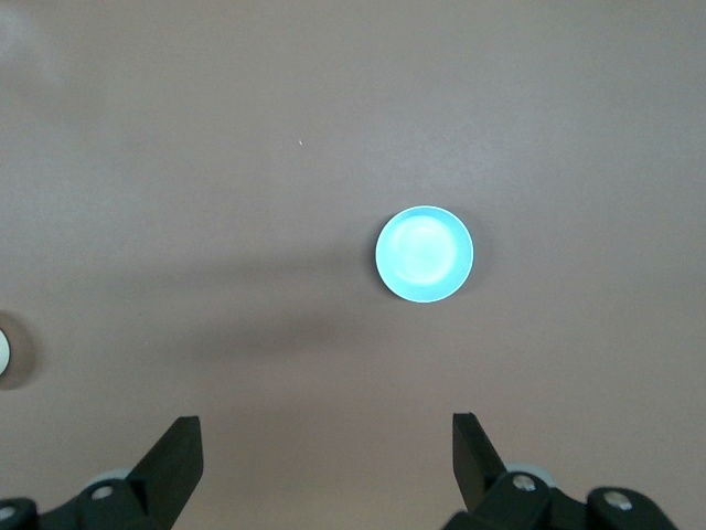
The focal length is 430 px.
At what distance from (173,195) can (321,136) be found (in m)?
0.21

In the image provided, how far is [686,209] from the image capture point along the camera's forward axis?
1.772ft

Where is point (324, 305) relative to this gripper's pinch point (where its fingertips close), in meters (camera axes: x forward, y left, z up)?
(0.420, 0.031, 0.007)

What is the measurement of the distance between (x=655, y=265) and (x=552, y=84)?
0.888 feet

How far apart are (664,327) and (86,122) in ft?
2.68

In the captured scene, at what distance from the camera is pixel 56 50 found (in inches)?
21.72

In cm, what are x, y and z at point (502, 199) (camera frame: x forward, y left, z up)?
(55.1, -19.0, 8.7)

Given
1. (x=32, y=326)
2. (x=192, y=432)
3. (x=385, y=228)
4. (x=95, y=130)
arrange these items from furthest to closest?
1. (x=32, y=326)
2. (x=95, y=130)
3. (x=385, y=228)
4. (x=192, y=432)

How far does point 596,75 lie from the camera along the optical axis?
1.718ft

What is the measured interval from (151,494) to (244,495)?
595mm

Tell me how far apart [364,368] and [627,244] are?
1.257 ft

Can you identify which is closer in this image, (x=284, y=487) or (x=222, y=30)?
(x=222, y=30)

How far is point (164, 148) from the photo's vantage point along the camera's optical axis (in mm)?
564

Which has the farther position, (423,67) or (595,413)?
(595,413)

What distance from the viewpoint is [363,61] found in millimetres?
535

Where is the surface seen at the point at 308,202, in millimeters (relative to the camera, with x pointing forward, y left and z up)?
(565, 63, 85)

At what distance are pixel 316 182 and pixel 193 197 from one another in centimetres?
16.7

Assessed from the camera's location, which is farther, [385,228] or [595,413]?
[595,413]

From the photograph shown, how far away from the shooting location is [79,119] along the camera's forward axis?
1.849 feet

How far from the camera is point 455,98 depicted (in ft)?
1.76

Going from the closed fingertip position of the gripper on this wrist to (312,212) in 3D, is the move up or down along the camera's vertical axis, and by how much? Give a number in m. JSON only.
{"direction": "up", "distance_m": 0.131}

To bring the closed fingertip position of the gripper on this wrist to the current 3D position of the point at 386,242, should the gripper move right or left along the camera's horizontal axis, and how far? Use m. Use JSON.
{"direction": "right", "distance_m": 0.050}

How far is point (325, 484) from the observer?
2.037 ft

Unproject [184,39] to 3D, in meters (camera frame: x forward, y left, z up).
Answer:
(0.542, 0.219, 0.291)

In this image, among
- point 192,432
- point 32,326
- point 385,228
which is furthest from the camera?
point 32,326

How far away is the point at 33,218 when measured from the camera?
0.59 m

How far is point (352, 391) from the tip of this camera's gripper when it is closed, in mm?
450
